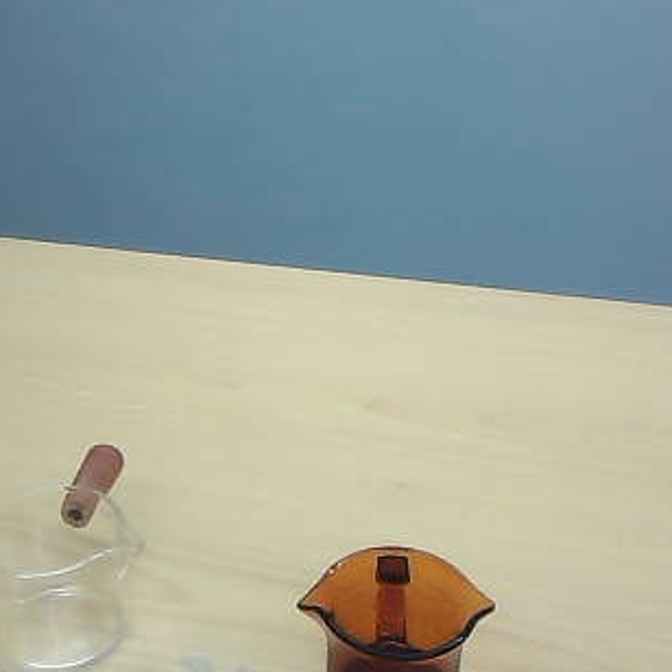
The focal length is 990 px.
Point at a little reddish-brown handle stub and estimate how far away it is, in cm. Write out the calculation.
Position in the image: (101, 463)
Edges: (70, 522), (112, 446)
Apparent size = √((112 − 70)² + (522 − 446)²) = 87 px
Physical size ≈ 4.3 cm
Depth = focal length × physical size / apparent size = 990 × 4.3 / 87 = 48.9 cm
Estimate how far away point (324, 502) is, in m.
0.521
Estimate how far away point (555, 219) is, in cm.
90.4
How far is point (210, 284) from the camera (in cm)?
76.7
